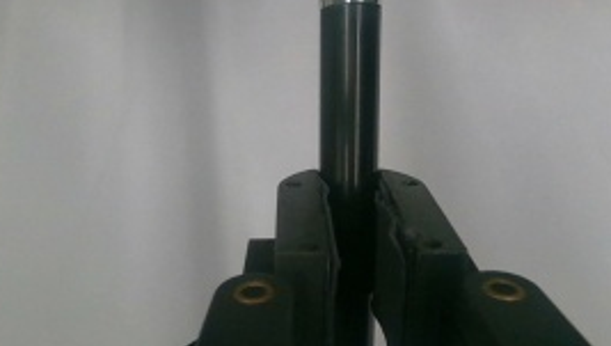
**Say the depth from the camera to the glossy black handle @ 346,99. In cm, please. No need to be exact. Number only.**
8

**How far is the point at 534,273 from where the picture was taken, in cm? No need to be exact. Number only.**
18

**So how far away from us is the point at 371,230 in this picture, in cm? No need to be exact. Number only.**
9

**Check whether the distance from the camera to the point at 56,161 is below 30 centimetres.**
yep

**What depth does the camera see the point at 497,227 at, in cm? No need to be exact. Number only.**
18

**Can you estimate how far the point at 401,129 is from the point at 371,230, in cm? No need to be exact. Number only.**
11

